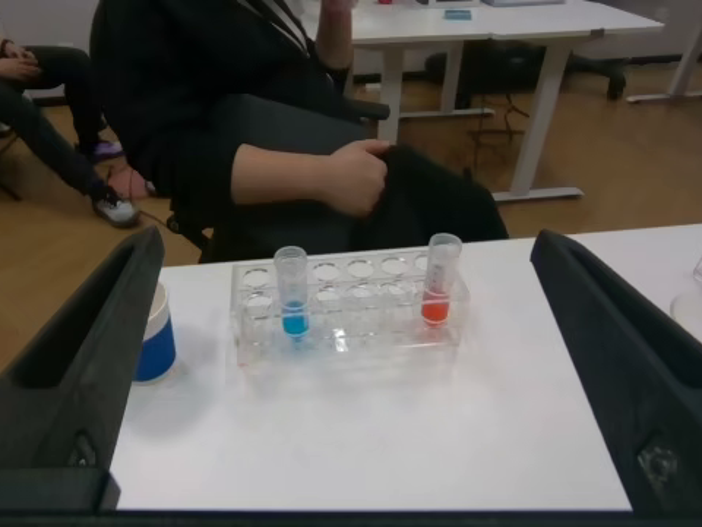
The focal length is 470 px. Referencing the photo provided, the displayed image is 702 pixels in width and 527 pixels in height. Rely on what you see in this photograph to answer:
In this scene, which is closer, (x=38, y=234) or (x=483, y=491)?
(x=483, y=491)

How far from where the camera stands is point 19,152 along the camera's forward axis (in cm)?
226.5

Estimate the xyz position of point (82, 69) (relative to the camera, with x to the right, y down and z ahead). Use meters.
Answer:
(-1.198, -0.866, 1.997)

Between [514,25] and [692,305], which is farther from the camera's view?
[514,25]

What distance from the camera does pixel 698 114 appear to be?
9.330 feet

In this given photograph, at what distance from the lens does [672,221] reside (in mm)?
1998

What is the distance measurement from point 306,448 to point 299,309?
127mm

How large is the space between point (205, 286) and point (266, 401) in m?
0.187

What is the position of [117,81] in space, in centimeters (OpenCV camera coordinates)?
(-35.7, -27.9, 69.0)

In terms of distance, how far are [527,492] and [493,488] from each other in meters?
0.026

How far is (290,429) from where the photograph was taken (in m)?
0.424

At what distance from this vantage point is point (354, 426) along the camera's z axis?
43.1 centimetres

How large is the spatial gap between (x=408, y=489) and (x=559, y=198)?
6.512 feet

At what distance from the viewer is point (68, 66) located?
6.407 ft

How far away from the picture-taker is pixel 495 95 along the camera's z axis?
3.080m

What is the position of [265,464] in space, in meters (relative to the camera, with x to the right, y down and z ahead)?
(-0.073, 0.171, 0.397)

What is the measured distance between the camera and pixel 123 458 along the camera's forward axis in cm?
39.1

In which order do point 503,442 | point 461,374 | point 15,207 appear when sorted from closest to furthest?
point 503,442 < point 461,374 < point 15,207

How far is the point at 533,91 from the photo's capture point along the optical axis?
3.141 meters

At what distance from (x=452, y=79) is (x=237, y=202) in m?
2.312

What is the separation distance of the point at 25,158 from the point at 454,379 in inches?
99.62

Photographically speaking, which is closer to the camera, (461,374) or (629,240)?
(461,374)

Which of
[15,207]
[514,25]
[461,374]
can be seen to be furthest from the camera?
[15,207]
